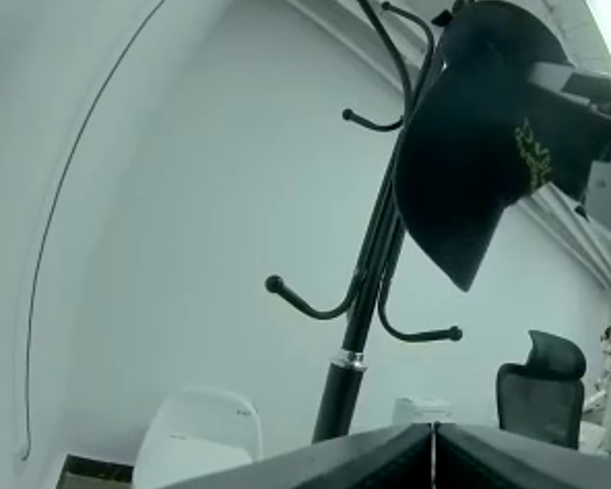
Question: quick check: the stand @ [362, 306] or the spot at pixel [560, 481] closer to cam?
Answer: In this photo, of the stand @ [362, 306] and the spot at pixel [560, 481], the one closer to the camera is the spot at pixel [560, 481].

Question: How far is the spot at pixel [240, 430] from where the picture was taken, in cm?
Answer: The spot at pixel [240, 430] has a depth from the camera of 112.6 cm.

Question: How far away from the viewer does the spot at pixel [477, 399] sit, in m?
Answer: The spot at pixel [477, 399] appears at a camera distance of 1.989 m.

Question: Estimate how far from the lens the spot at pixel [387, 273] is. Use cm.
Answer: From the lens, the spot at pixel [387, 273] is about 42.7 cm away.

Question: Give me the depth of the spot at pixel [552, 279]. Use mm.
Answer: Seen from the camera, the spot at pixel [552, 279] lies at a depth of 2534 mm.

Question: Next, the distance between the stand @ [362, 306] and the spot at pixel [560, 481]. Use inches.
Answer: The actual distance between the stand @ [362, 306] and the spot at pixel [560, 481] is close to 15.1 in.

